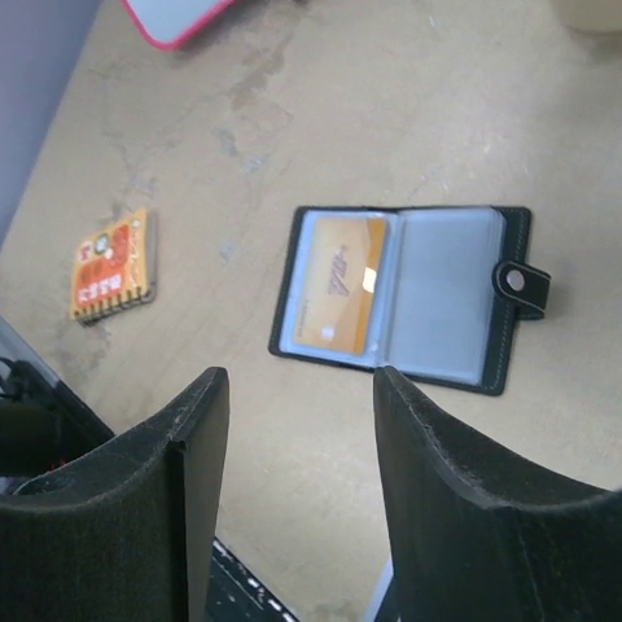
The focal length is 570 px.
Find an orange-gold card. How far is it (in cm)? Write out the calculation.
Location: (346, 242)
Edge pixels: (327, 348), (351, 218)
Apparent size = √((351 - 327)² + (348 - 218)²) = 132 px
Real size ≈ 8.4 cm
Depth = focal length × real size / apparent size = 570 × 8.4 / 132 = 36.3 cm
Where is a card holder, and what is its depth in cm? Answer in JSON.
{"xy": [419, 281], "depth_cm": 32.7}
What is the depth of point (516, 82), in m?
0.324
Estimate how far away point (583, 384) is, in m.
0.276
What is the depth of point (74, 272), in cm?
52.7
